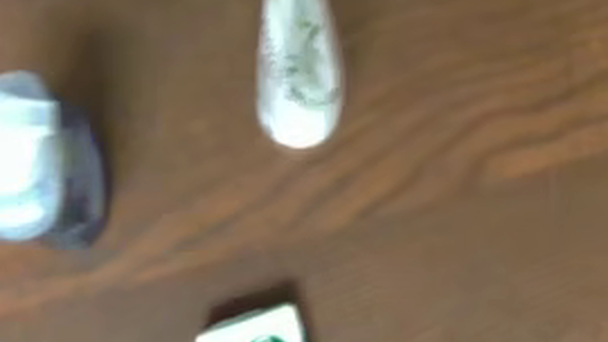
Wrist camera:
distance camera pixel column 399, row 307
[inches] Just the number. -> 17.5
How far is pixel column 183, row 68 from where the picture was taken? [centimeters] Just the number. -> 46.6
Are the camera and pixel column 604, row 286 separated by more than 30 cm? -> Yes
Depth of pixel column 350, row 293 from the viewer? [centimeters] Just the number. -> 44.5
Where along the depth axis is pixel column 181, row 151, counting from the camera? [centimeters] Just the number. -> 45.7
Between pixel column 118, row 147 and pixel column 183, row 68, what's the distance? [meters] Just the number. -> 0.063
